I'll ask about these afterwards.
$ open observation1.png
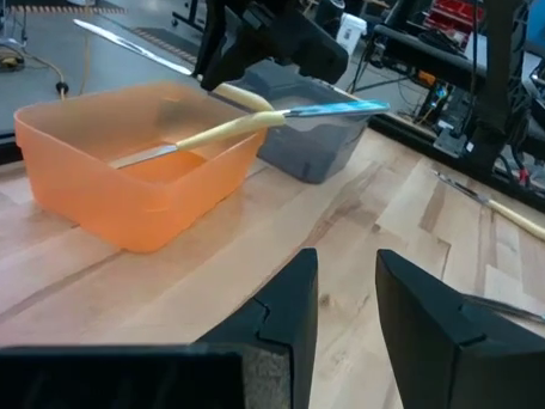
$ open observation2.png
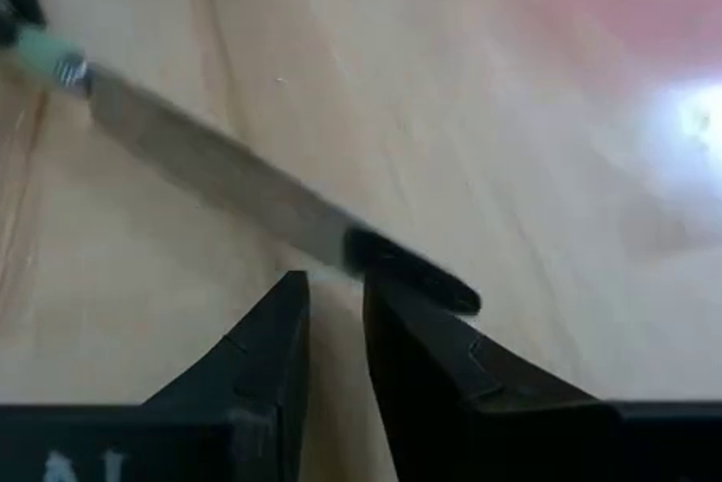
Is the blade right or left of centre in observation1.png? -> right
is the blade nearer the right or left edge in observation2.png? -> left
